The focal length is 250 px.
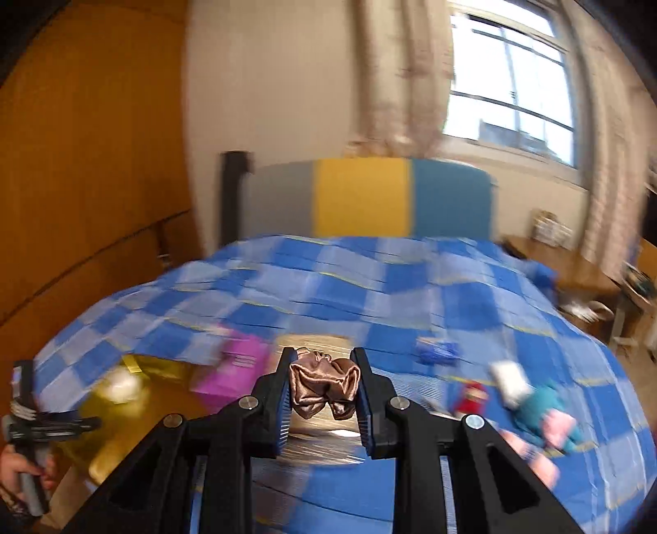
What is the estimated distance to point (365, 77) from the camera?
0.855 m

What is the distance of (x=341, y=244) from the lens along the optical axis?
860mm

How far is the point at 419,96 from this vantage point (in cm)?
79.6

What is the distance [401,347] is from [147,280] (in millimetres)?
1278

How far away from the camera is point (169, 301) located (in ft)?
2.258

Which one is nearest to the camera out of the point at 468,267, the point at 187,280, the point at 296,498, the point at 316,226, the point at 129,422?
the point at 296,498

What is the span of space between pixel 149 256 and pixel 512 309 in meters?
1.543

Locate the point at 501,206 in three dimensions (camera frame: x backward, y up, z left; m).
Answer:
(-1.044, 0.431, -0.948)

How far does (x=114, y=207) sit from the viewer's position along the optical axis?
843 millimetres

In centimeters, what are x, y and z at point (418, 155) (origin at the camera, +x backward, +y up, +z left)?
(-96.8, 59.5, -42.9)

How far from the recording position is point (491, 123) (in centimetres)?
94.7

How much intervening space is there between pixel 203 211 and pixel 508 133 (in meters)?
1.934

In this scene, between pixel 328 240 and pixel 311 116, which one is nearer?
pixel 328 240

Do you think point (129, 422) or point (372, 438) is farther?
point (129, 422)

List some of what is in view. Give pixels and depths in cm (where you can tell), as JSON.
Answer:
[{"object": "teal plush toy", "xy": [542, 411]}, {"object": "tray", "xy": [119, 427]}, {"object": "brown satin scrunchie", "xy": [322, 388], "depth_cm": 10.1}, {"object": "red doll", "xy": [472, 397], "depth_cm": 30.4}, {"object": "white roll", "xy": [507, 380], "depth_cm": 33.8}, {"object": "blue packet", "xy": [437, 351], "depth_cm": 42.0}]

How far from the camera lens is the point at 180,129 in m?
1.147

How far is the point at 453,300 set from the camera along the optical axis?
22.67 inches

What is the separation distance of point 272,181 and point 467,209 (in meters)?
0.847
